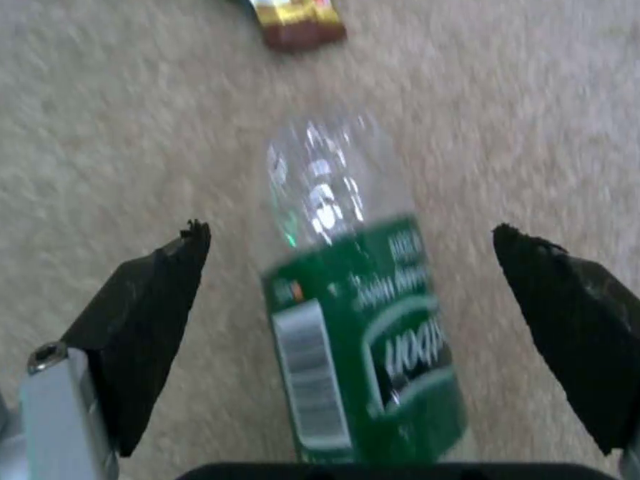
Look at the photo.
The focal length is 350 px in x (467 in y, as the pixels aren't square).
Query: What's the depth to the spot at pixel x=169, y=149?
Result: It's 16.5 centimeters away.
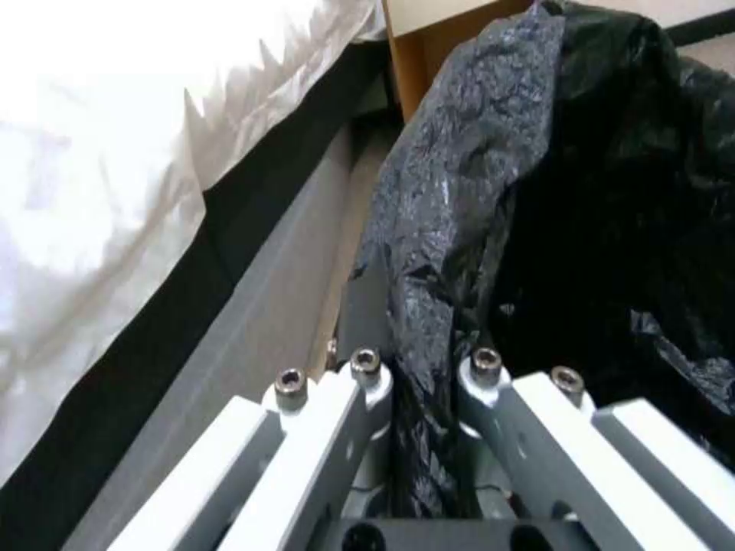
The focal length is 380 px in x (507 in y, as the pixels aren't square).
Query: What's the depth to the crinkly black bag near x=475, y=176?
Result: It's 11.3 centimeters away.
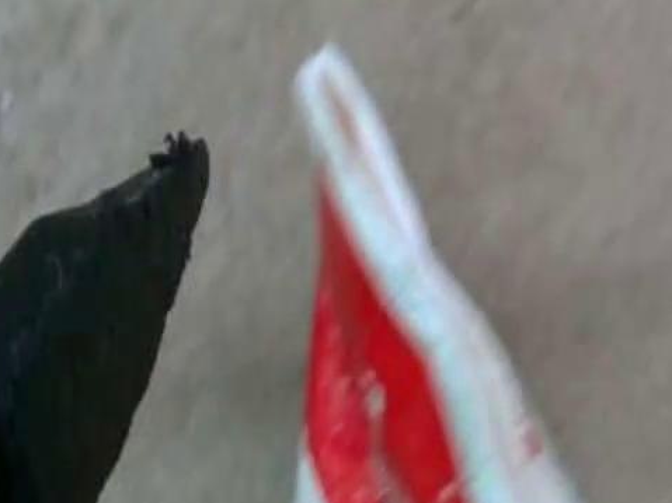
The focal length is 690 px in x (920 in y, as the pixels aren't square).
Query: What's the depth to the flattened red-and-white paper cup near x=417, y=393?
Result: It's 14.7 centimeters away.
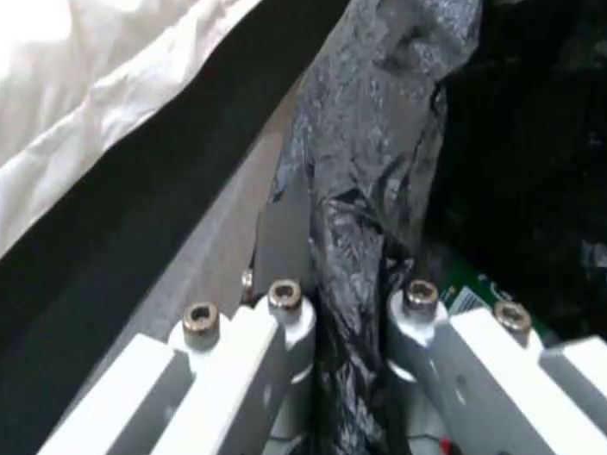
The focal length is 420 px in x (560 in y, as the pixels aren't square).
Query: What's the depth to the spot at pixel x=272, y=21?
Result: It's 50.6 centimeters away.
